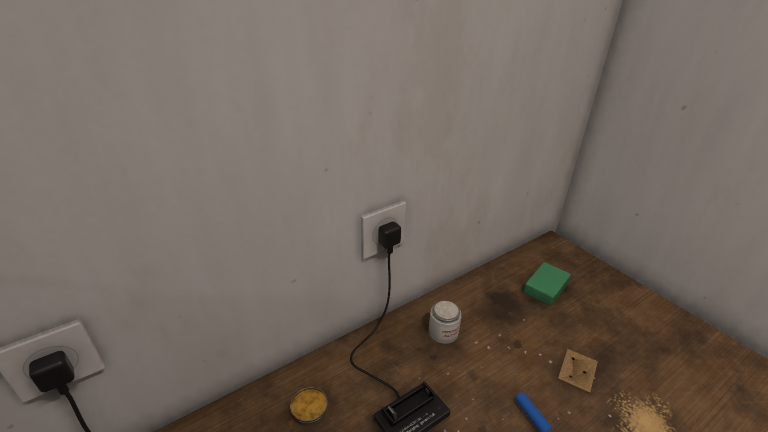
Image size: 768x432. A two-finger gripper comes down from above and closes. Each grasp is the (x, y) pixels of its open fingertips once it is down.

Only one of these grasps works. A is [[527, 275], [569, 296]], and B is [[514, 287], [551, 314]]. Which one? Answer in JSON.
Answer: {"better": "A", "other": "slips"}

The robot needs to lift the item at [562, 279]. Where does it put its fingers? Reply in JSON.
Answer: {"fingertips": [[526, 278], [567, 296]]}

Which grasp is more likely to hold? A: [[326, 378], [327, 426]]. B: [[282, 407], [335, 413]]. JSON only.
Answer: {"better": "B", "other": "slips"}

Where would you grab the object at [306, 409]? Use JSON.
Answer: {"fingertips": [[284, 413], [334, 402]]}

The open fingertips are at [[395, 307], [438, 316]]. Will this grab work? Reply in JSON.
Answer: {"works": false, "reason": "finger_hits_object"}

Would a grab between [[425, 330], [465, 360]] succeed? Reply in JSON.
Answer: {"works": false, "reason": "slips"}

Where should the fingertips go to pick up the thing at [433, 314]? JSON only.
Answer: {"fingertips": [[423, 320], [465, 327]]}

